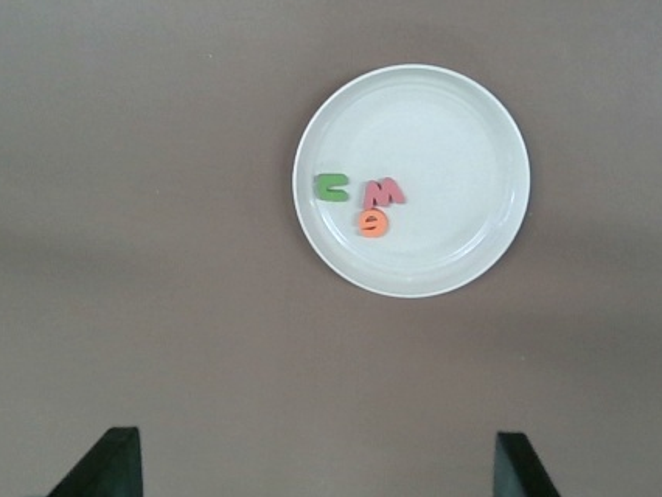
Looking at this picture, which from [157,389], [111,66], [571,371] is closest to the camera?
[111,66]

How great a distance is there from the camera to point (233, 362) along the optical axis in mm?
588

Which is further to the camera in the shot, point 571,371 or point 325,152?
point 571,371

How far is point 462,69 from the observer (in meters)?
0.49

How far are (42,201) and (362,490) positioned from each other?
416 mm

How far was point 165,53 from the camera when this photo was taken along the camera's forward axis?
1.675ft

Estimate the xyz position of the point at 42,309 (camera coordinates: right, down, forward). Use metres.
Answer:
(-0.274, 0.058, 0.589)

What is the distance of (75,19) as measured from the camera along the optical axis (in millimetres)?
509

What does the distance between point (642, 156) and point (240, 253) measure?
0.36 meters

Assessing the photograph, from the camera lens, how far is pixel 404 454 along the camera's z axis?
0.60 m

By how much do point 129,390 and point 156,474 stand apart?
9.7 centimetres

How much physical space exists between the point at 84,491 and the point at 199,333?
46.5 centimetres

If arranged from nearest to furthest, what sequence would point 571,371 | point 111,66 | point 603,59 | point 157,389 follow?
point 603,59 < point 111,66 < point 571,371 < point 157,389

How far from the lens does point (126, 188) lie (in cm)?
54.8

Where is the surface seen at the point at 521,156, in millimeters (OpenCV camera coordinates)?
(157, -76, 486)

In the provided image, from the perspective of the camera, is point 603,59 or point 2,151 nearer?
point 603,59

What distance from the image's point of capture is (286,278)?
0.56 meters

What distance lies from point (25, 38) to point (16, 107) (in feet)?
0.20

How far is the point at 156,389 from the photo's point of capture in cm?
60.3

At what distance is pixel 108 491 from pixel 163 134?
0.44 metres

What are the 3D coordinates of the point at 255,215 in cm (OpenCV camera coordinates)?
(-6.7, -3.0, 54.4)

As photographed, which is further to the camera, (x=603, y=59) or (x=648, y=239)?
(x=648, y=239)

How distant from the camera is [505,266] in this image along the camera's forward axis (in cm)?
53.7
